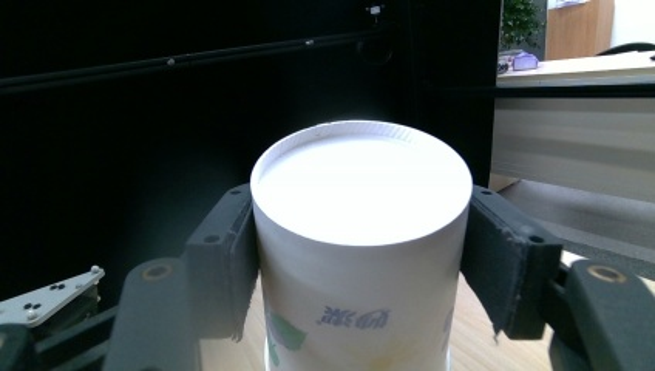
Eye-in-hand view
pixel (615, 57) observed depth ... 145 cm
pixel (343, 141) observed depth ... 10 cm
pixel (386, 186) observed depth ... 8 cm
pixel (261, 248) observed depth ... 8 cm
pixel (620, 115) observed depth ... 122 cm
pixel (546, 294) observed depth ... 7 cm
